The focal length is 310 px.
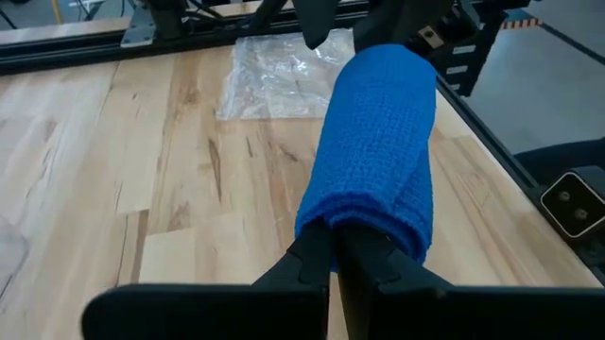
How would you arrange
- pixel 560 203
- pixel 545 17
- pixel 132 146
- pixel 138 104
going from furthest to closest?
pixel 545 17 → pixel 138 104 → pixel 132 146 → pixel 560 203

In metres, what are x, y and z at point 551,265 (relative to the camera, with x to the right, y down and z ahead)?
(0.205, 0.077, 0.252)

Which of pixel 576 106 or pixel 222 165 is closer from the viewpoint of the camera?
pixel 222 165

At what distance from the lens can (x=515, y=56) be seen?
78.82 inches

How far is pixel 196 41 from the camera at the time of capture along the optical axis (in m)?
0.510

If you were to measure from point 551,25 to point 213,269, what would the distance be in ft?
9.826

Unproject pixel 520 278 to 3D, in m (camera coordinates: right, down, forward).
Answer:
(0.175, 0.086, 0.246)

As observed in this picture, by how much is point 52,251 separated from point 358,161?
0.320m

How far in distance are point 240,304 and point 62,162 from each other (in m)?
0.425

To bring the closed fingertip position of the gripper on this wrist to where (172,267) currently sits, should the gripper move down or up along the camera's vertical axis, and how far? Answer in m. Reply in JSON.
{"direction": "down", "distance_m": 0.063}

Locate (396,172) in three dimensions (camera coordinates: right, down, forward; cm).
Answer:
(2.7, 0.0, 9.2)

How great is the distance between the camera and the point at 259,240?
0.915ft

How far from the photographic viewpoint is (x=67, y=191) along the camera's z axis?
1.071 feet

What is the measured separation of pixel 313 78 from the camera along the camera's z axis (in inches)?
17.60

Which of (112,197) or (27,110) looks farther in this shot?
(27,110)

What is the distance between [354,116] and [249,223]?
208mm

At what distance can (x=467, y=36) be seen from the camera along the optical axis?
0.708ft

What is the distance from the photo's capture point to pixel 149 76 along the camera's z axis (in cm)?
47.0

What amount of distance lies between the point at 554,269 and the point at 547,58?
235.2 centimetres

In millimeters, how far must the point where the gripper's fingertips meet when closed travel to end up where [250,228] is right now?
191

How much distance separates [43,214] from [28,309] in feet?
0.329

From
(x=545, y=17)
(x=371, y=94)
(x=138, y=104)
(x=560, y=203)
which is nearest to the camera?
(x=371, y=94)

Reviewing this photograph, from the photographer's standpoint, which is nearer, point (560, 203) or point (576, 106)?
point (560, 203)

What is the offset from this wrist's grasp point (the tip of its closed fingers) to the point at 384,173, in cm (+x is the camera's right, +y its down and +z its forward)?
(1.3, -1.9, -1.9)

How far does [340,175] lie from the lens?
3.59 inches

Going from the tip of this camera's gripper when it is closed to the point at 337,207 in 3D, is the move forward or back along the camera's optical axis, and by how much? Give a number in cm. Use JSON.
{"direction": "back", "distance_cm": 2.1}

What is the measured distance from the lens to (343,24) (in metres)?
0.545
